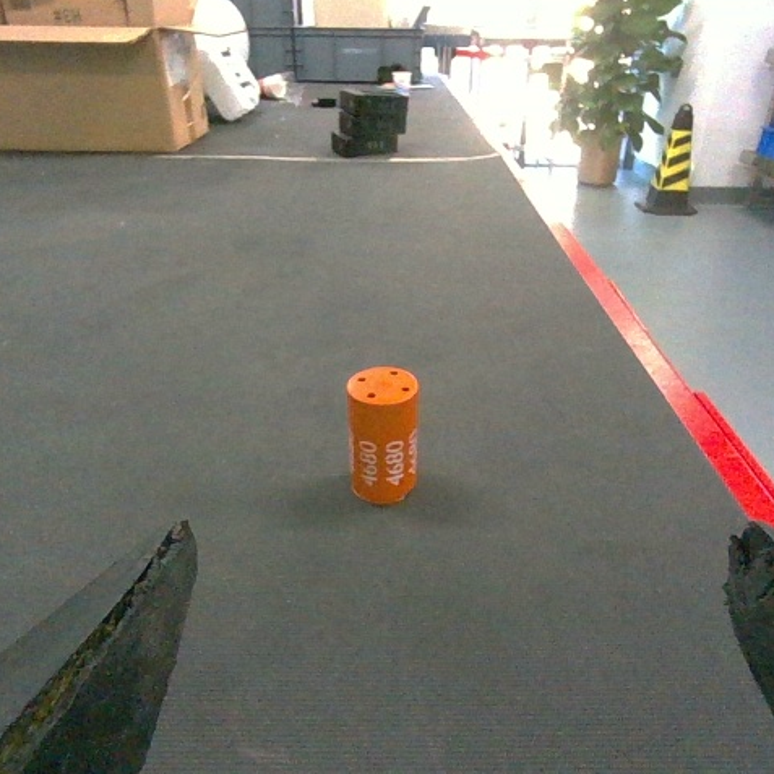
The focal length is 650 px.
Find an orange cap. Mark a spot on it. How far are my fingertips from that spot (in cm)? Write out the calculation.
Where the fingertips would meet: pixel (453, 545), depth ≈ 10.1 cm
Orange cap: pixel (383, 435), depth ≈ 39.8 cm
Ahead = object depth − fingertip depth = 39.8 − 10.1 = 29.7 cm
Right of the fingertips ≈ -1.7 cm
Down from the fingertips ≈ 0.0 cm
Distance = √(ahead² + right² + down²) = √(29.7² + (-1.7)² + 0.0²) = 29.7 cm
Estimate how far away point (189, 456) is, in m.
0.472
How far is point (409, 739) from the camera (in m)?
0.293
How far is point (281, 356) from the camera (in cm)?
61.4
